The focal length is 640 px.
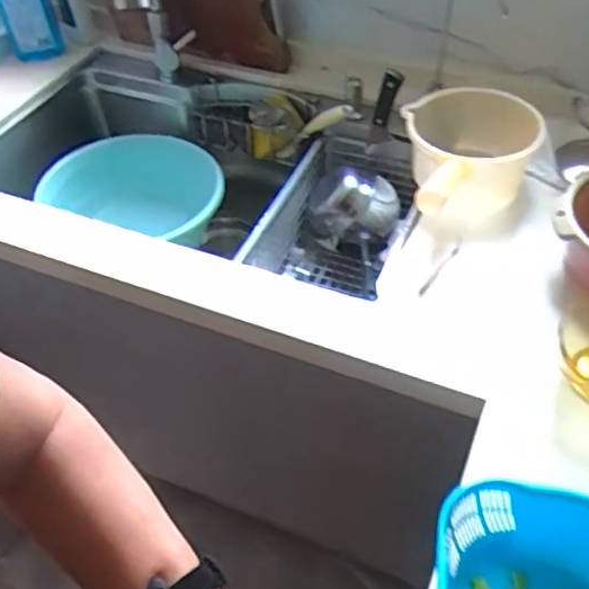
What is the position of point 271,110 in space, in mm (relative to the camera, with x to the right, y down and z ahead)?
(-41, -338, 1191)

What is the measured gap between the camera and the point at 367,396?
1.22 meters

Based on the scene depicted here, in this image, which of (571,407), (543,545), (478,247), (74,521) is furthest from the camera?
(478,247)

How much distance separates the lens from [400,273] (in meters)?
0.88

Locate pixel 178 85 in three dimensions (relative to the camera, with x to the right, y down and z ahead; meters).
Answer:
(-0.219, -0.395, 1.223)

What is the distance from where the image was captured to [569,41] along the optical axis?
3.368 feet

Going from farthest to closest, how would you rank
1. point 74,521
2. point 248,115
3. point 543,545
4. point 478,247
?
1. point 248,115
2. point 478,247
3. point 543,545
4. point 74,521

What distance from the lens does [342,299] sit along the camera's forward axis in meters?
0.83

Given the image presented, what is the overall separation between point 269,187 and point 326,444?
21.29 inches

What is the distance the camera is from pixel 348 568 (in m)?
1.33

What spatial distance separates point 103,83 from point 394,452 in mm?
933

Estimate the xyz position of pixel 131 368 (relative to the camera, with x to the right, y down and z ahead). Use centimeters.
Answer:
(-34.5, 15.7, 136.2)

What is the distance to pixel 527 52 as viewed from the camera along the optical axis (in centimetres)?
107.3

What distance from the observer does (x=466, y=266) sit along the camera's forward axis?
2.780 feet

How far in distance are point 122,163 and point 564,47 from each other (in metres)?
0.82

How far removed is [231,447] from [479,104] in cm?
83.4

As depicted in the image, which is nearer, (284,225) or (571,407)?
(571,407)

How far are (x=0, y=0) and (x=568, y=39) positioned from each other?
102.0 centimetres

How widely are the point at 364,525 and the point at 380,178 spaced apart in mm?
697

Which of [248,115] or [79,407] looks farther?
[248,115]

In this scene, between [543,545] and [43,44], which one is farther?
[43,44]

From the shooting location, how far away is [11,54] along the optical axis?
128.5 centimetres

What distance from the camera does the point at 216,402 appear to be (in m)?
1.34
